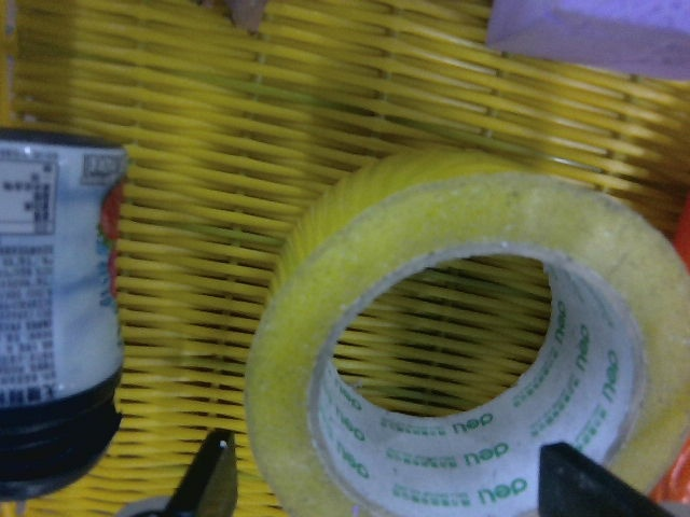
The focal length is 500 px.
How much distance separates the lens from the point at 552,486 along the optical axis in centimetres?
13.7

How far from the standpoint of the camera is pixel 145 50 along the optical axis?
164 millimetres

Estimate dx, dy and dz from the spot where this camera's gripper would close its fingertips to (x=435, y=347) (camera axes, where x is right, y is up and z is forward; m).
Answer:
(0.023, 0.023, 0.042)

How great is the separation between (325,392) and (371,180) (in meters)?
0.07

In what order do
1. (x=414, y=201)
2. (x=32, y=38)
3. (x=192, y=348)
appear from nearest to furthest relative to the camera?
(x=414, y=201)
(x=32, y=38)
(x=192, y=348)

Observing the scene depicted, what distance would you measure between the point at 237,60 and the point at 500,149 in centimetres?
9.6

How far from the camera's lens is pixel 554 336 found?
0.640 ft

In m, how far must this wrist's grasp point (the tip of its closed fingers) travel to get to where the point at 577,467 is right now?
0.06

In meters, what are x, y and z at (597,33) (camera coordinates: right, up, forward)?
(0.067, 0.060, 0.135)

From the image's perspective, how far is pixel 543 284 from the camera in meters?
0.19

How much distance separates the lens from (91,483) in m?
0.21

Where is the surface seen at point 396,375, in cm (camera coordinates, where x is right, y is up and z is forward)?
(1.8, -4.9, 20.4)

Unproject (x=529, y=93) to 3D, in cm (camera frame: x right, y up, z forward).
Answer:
(6.2, 5.7, 17.4)

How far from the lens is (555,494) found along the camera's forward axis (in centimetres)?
13.5

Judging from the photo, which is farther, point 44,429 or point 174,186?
point 174,186

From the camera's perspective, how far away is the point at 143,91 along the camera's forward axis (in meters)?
0.17

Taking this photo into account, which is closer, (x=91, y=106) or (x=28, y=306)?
(x=28, y=306)

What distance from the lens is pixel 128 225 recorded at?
180mm

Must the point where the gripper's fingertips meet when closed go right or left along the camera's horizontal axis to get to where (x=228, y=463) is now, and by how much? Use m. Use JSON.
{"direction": "left", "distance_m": 0.044}

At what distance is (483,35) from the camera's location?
16.7 centimetres

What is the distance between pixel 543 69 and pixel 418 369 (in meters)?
0.12

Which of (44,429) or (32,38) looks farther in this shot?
(32,38)

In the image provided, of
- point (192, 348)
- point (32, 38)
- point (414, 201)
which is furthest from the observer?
point (192, 348)

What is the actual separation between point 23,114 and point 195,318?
9.2 centimetres

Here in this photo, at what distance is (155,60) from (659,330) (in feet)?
0.59

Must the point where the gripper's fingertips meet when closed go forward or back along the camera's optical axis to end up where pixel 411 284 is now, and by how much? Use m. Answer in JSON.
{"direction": "forward", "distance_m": 0.032}

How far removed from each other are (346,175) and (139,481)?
16.0 cm
